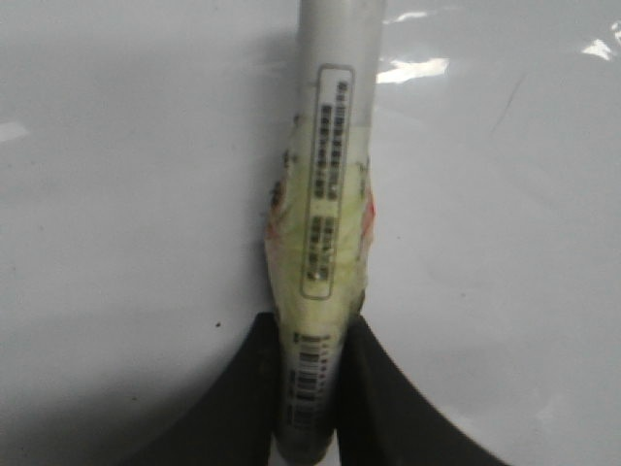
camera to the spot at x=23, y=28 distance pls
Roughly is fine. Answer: That's 11 centimetres.
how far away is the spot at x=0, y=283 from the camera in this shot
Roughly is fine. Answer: 12 centimetres or so.
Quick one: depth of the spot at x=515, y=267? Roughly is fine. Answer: 13 centimetres or so.
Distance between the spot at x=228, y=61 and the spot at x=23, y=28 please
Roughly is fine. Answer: Roughly 4 centimetres.
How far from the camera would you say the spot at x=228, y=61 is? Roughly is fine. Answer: Somewhere near 11 centimetres.
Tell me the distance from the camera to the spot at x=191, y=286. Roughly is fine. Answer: Close to 12 centimetres.
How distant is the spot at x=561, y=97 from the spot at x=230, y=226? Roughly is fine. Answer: Approximately 9 centimetres.
